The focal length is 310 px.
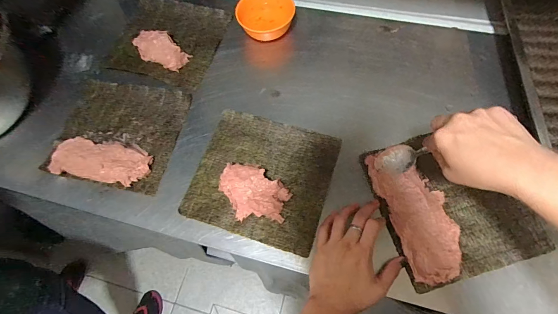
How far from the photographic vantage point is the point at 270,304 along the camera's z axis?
1153 mm

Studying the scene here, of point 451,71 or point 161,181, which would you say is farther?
point 451,71

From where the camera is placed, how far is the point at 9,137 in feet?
1.664

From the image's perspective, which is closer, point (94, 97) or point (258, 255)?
point (258, 255)

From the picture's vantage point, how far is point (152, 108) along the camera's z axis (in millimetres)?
523

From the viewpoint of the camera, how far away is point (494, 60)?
1.721 ft

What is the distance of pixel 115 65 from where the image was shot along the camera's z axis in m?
0.559

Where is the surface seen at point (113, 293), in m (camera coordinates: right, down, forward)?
(-0.670, 0.551, 1.233)

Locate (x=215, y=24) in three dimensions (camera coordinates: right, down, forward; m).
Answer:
(-0.123, -0.256, 0.590)

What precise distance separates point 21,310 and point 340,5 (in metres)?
1.015

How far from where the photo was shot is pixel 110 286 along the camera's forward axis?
4.033 ft

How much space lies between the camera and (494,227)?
16.37 inches

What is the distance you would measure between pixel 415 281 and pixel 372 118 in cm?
25.3

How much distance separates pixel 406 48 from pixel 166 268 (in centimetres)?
110.6

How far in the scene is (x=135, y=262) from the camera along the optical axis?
117.1 cm

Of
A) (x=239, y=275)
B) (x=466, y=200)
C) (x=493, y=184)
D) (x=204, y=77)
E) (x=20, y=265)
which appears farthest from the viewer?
(x=239, y=275)

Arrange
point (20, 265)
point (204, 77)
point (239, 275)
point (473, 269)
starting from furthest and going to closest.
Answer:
point (239, 275)
point (20, 265)
point (204, 77)
point (473, 269)

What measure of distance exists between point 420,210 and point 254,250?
0.235 m

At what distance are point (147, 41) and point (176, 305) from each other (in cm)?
97.5

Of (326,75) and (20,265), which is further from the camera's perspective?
(20,265)

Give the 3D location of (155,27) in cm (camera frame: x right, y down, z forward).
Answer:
(-23.9, -25.2, 59.1)

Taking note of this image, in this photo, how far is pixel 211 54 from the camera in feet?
1.869

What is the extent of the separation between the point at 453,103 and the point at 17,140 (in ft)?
2.353
